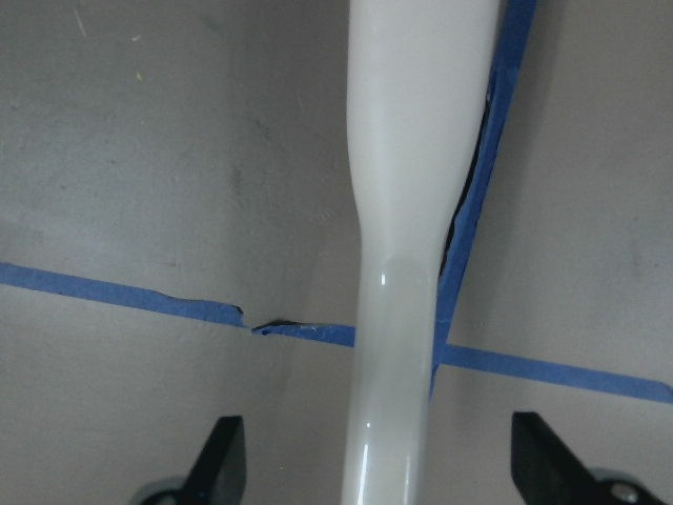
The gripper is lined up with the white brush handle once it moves 0.9 cm to the right and 11.4 cm up.
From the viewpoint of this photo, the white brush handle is 12.7 cm away.
